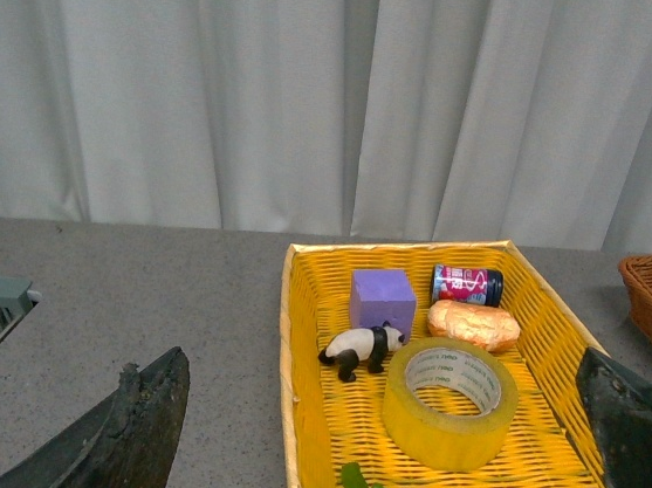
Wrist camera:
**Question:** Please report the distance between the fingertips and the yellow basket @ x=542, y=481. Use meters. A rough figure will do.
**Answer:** 0.36 m.

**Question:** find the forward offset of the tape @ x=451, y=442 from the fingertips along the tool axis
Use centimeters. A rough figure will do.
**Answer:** 17 cm.

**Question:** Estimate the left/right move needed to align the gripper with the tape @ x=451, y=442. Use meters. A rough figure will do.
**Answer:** Right 0.08 m.

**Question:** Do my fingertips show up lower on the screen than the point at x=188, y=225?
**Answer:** Yes.

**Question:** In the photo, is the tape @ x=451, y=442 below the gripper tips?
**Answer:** Yes.

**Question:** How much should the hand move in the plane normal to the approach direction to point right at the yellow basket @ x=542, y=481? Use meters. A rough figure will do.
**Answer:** Right 0.16 m, down 0.27 m.

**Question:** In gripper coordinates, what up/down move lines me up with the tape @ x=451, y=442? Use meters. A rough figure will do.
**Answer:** Down 0.23 m.

